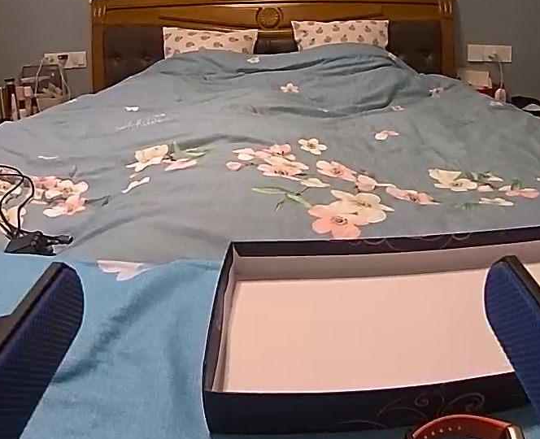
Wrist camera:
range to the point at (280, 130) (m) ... 1.1
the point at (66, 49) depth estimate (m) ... 2.4
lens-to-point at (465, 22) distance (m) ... 2.2
